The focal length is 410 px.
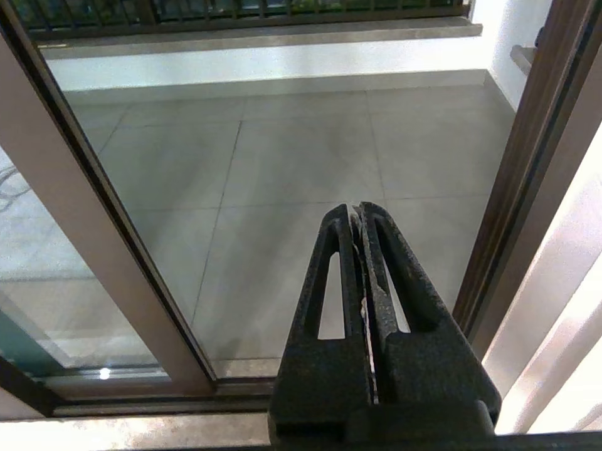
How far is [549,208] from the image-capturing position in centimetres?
37.9

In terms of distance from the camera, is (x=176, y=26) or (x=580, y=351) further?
(x=176, y=26)

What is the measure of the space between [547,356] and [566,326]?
0.224 ft

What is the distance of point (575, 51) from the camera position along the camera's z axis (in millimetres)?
313

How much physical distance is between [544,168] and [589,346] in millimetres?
183

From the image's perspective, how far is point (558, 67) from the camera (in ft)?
1.08

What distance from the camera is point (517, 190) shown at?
41.0cm

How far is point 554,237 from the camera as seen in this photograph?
399 millimetres

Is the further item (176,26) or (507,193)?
(176,26)

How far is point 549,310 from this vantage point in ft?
1.39

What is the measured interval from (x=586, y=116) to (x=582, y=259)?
13.4cm

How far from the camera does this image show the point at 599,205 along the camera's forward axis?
0.33m

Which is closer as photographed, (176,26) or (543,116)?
(543,116)

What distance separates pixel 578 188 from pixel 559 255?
0.258 feet

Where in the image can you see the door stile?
(53, 188)

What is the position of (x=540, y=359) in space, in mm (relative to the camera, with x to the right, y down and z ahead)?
(288, 162, 464)

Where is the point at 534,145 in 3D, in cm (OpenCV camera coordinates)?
(22.6, -7.7, 37.4)

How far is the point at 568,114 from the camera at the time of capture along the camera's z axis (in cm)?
32.7
